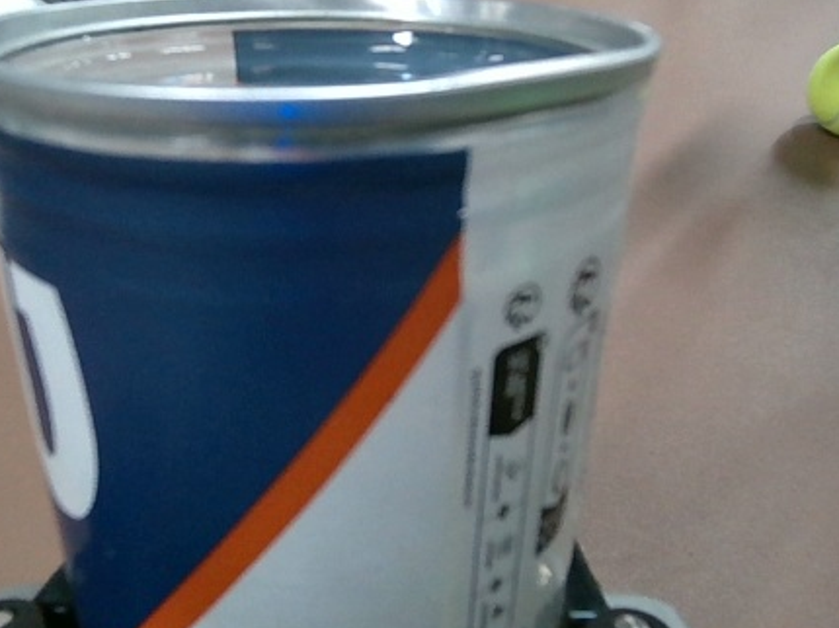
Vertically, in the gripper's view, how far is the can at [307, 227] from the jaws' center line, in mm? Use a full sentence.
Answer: In the wrist camera image, the vertical offset of the can from the gripper's pointing line is 75mm up.
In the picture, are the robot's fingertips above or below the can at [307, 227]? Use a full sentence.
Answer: In the picture, the robot's fingertips are below the can at [307, 227].
